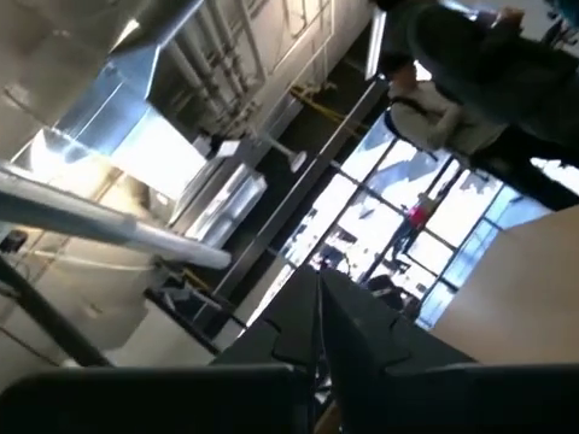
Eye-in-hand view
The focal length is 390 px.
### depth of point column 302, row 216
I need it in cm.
Around 407.7 cm

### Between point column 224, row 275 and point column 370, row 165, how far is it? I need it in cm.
Around 185.6 cm

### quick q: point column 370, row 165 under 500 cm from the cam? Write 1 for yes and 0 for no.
1

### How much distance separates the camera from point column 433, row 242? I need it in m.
Around 3.763 m

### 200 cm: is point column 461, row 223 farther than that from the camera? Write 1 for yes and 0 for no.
1

